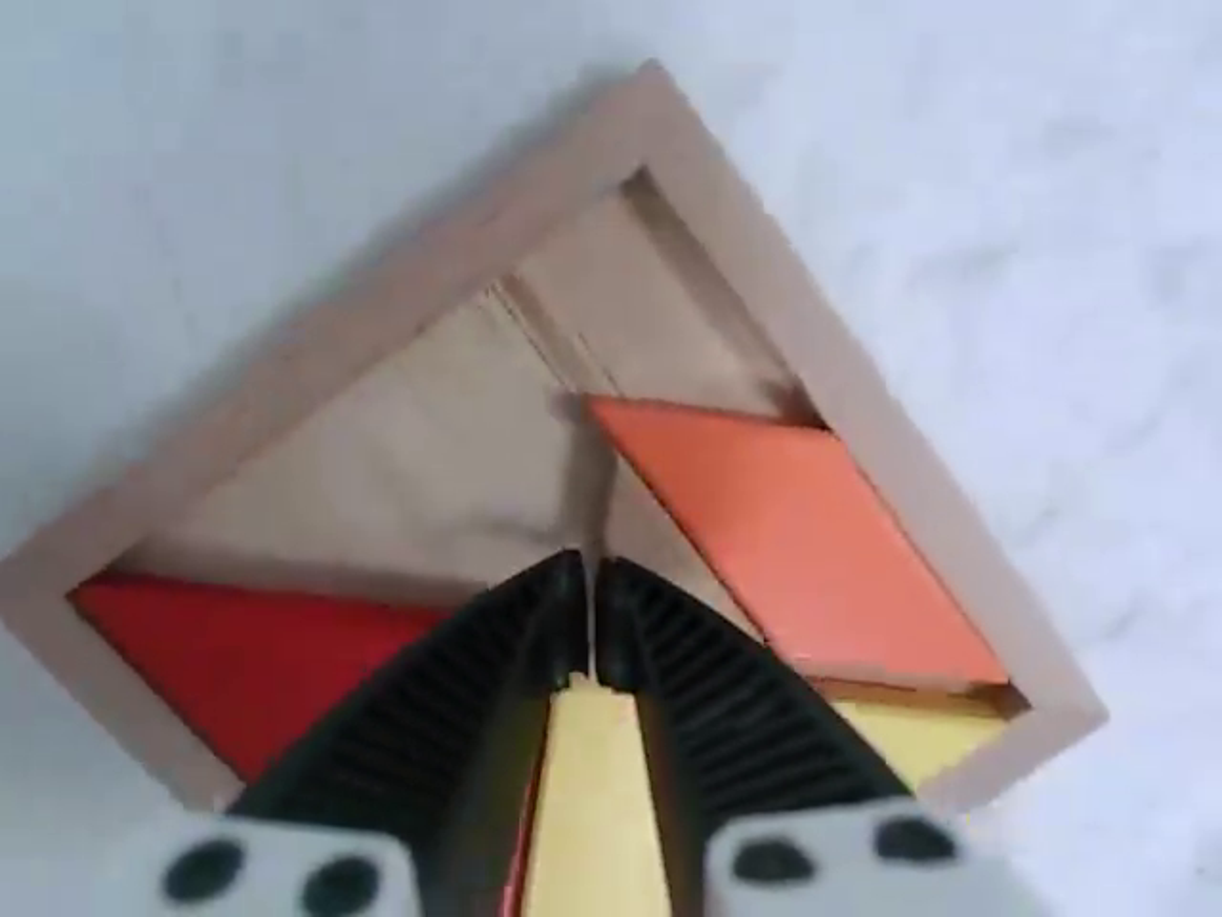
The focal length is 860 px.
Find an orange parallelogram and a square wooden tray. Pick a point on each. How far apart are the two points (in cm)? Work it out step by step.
Orange parallelogram: pixel (793, 537), depth ≈ 12.1 cm
Square wooden tray: pixel (793, 335), depth ≈ 12.0 cm
Difference in the image plane ≈ 2.8 cm
Depth difference = 12.1 − 12.0 = 0.1 cm
Straight-line distance = √(difference in the image plane² + depth difference²) = √(2.8² + 0.1²) = 2.8 cm
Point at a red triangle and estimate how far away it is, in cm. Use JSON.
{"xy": [251, 652], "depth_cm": 12.5}
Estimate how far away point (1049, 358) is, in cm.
12.3
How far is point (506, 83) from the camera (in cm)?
11.3
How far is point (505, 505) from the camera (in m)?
0.12
